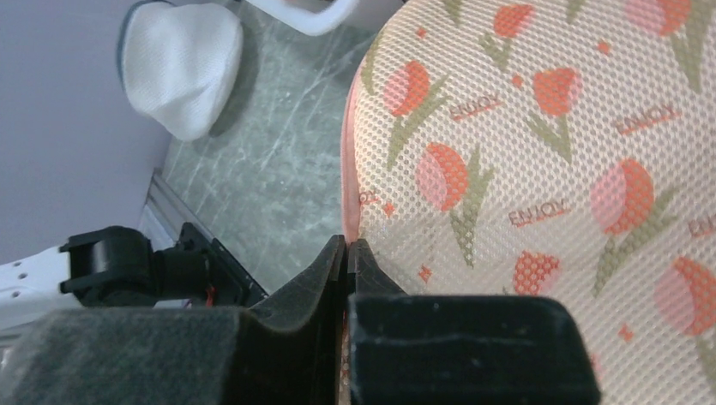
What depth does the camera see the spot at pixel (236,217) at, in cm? Approx. 47.6 centimeters.
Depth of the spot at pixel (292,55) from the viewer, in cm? Approx. 42.9 centimeters.
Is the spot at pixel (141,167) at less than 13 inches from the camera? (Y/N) N.
